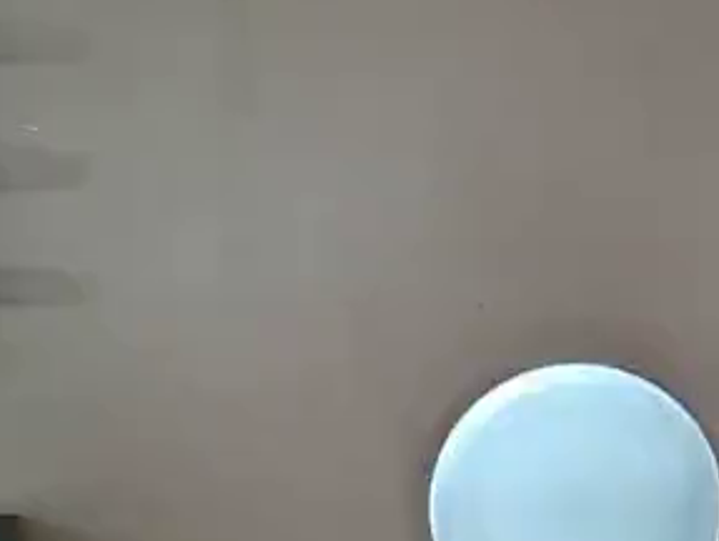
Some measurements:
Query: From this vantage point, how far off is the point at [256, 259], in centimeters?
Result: 63.6 cm or so.
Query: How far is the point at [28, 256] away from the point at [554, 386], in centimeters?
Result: Around 34.4 cm.
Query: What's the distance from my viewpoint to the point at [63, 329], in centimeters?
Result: Approximately 65.7 cm.
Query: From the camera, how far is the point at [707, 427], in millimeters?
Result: I'd estimate 588 mm.
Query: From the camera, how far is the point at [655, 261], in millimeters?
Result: Around 594 mm.
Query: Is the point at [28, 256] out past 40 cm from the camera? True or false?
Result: True.
